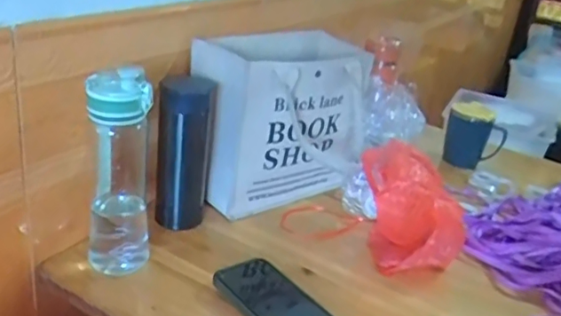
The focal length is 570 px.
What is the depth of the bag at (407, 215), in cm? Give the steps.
Edge pixels: (393, 139), (393, 273)
Physical size ≈ 16.9 cm
Apparent size = 273 − 139 = 134 px
Depth = focal length × physical size ÷ apparent size = 570 × 16.9 ÷ 134 = 71.9 cm
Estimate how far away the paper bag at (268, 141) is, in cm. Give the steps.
Edge pixels: (279, 32), (279, 206)
Physical size ≈ 24.8 cm
Apparent size = 206 − 32 = 174 px
Depth = focal length × physical size ÷ apparent size = 570 × 24.8 ÷ 174 = 81.2 cm
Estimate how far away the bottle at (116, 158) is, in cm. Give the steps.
Edge pixels: (119, 66), (119, 276)
Physical size ≈ 23.0 cm
Apparent size = 276 − 66 = 210 px
Depth = focal length × physical size ÷ apparent size = 570 × 23.0 ÷ 210 = 62.4 cm
